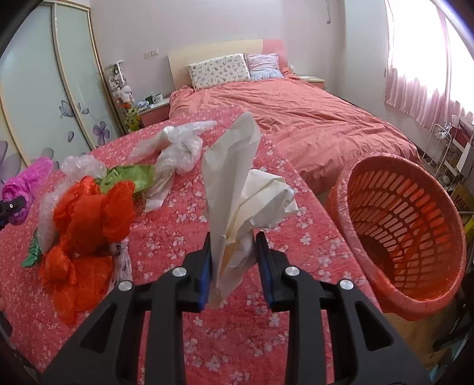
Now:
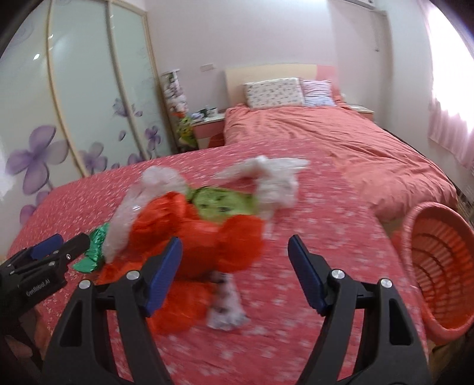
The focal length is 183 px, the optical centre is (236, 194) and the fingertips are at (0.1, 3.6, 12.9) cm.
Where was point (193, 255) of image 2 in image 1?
[84, 228]
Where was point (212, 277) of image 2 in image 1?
[112, 250]
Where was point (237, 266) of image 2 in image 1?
[116, 233]
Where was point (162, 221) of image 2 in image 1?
[72, 204]
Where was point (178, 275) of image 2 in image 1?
[80, 251]
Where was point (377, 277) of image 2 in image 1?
[297, 241]
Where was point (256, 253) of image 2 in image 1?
[131, 218]
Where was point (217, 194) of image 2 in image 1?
[124, 170]
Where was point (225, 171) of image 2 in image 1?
[136, 148]
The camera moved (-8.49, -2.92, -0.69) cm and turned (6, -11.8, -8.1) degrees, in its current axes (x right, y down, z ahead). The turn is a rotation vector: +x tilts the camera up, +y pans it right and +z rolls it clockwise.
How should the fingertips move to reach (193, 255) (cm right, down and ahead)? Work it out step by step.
In image 1: (84, 228)
Lens distortion: too large to triangulate
Depth ≈ 16.4 cm
Right of the camera ≈ -4.0 cm
Down from the camera ≈ 5.9 cm
From the fingertips = (right, down, depth) − fingertips = (-4.0, 5.9, 16.4) − (0.1, 3.6, 12.9) = (-4.1, 2.3, 3.5) cm
Between the fingers? no
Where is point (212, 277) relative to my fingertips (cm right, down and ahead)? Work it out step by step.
In image 1: (112, 250)
Lens distortion: too large to triangulate
Depth ≈ 18.1 cm
Right of the camera ≈ -2.5 cm
Down from the camera ≈ 9.0 cm
From the fingertips = (right, down, depth) − fingertips = (-2.5, 9.0, 18.1) − (0.1, 3.6, 12.9) = (-2.6, 5.4, 5.2) cm
Between the fingers? no
